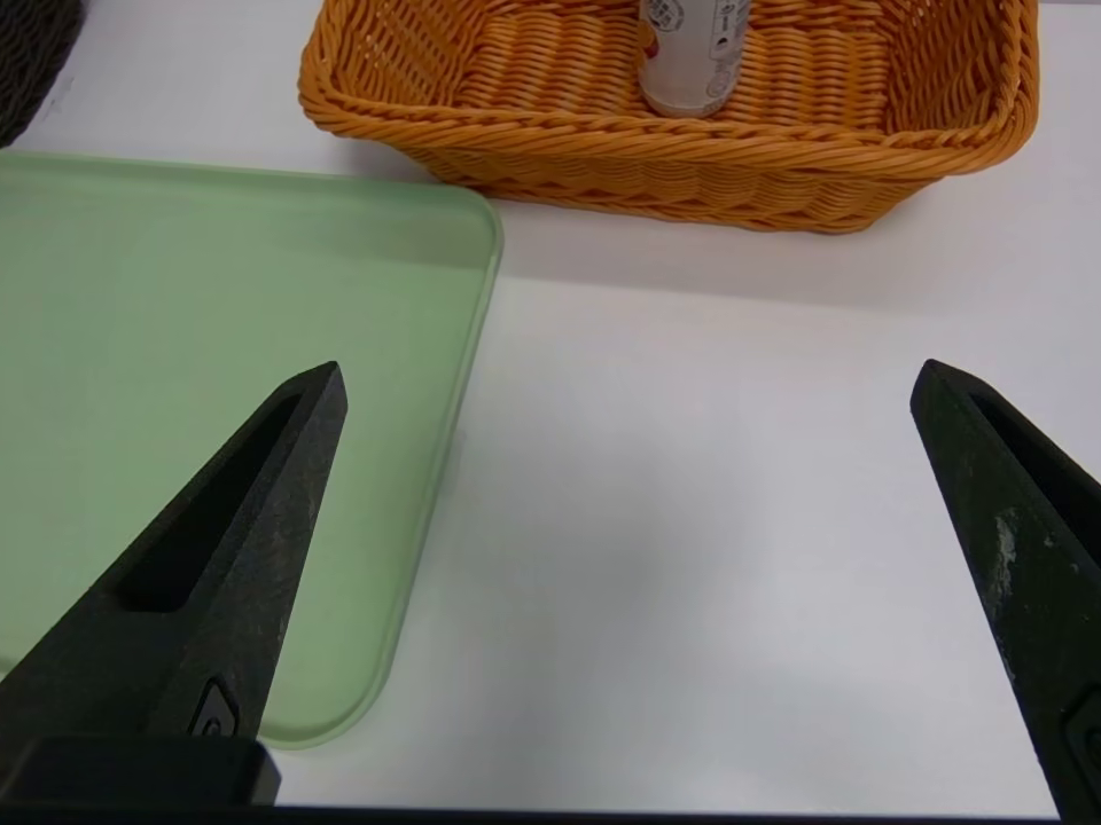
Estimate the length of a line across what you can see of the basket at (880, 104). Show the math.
True size: about 28.5 cm
Edges: (309, 116), (1035, 116)
Apparent size = 1035 - 309 = 726 px
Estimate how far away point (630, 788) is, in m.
0.27
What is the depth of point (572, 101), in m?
0.40
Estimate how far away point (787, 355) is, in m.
0.34
